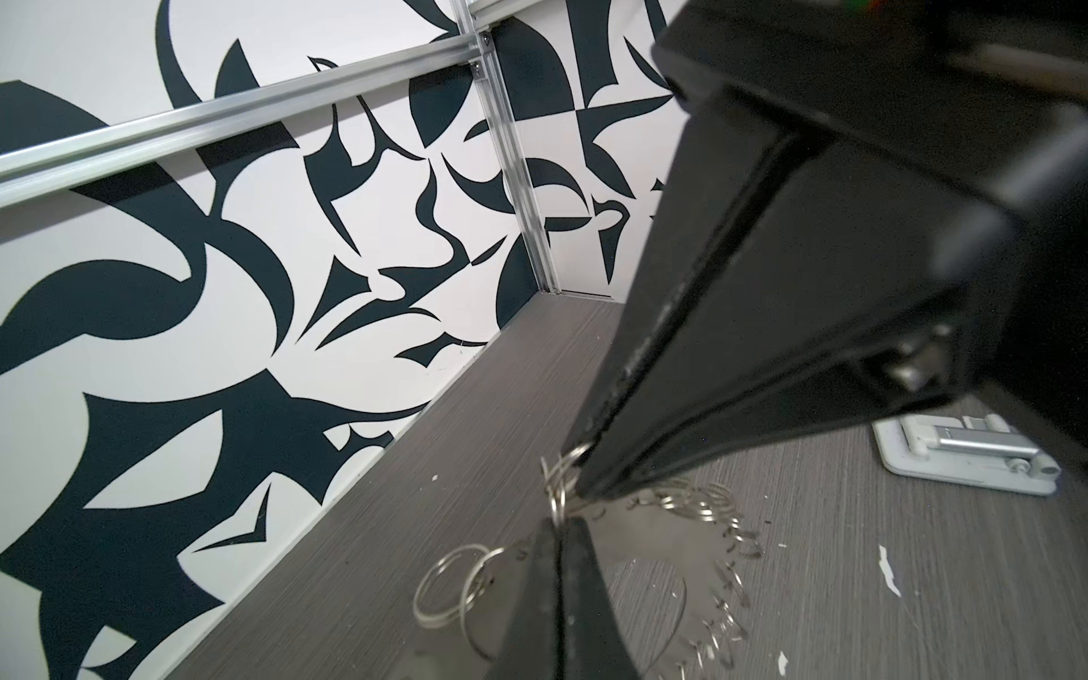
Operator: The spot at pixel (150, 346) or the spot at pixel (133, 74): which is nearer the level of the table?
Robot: spot at pixel (150, 346)
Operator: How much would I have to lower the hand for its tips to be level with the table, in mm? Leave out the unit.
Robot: 282
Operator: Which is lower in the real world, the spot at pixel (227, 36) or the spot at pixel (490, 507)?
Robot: spot at pixel (490, 507)
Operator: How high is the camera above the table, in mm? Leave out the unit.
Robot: 374
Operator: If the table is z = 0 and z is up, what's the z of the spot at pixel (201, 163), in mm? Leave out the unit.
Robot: 377
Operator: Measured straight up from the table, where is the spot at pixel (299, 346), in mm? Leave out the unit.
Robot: 174
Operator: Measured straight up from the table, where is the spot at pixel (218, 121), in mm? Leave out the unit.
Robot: 405
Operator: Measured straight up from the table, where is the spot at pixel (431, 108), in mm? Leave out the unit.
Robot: 353
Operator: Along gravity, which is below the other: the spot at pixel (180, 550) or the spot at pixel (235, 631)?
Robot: spot at pixel (235, 631)
